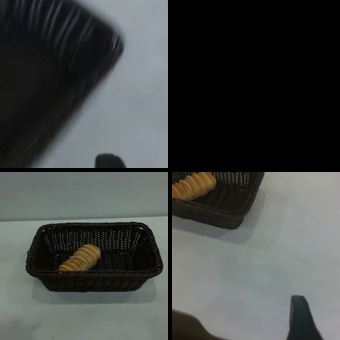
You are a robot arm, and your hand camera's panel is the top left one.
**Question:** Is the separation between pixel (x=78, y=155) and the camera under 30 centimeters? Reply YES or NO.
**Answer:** NO

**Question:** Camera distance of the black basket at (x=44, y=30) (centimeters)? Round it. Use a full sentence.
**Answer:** The distance from the camera to the black basket at (x=44, y=30) is 57 centimeters.

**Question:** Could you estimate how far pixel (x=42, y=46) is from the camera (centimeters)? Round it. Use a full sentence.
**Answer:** From the viewpoint of this photo, pixel (x=42, y=46) is 59 centimeters away.

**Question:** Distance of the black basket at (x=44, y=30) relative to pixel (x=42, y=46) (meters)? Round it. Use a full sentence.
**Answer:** Pixel (x=42, y=46) and the black basket at (x=44, y=30) are 0.03 meters apart.

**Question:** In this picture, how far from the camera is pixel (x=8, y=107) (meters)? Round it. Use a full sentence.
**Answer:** From the viewpoint of this photo, pixel (x=8, y=107) is 0.54 meters away.

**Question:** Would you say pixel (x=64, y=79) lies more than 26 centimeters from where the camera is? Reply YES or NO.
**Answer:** YES

